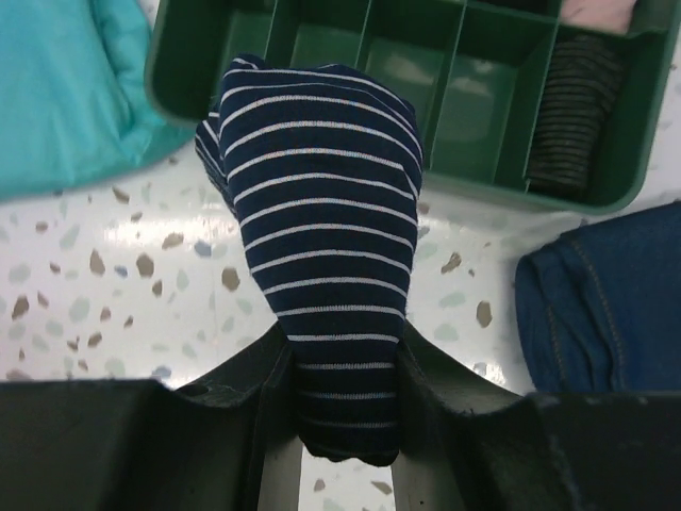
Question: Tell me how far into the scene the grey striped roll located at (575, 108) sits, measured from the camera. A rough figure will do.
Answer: It's about 270 millimeters away.

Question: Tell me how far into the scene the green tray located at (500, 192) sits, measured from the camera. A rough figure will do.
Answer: It's about 246 millimeters away.

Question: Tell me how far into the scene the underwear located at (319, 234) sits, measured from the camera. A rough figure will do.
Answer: It's about 97 millimeters away.

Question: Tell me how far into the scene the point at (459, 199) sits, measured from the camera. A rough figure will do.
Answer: It's about 331 millimeters away.

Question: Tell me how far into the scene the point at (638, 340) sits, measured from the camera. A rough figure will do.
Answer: It's about 302 millimeters away.

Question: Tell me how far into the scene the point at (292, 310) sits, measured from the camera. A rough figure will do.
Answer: It's about 100 millimeters away.

